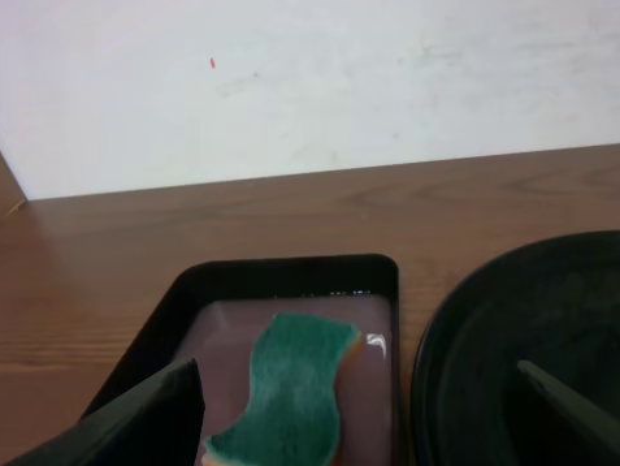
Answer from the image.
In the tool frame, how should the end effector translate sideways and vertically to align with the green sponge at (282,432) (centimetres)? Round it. 4 cm to the left; 13 cm down.
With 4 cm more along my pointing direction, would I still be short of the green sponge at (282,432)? Yes.
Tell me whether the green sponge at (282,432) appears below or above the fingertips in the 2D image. Below.
